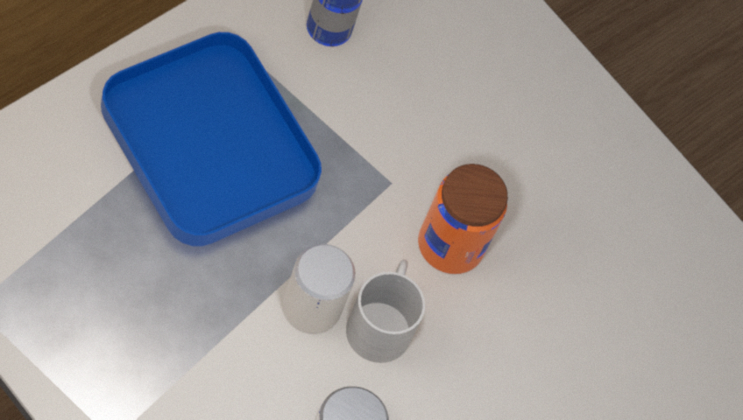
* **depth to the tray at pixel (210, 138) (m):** 2.82
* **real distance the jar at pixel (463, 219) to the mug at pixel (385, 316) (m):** 0.17
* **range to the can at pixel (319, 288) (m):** 2.63
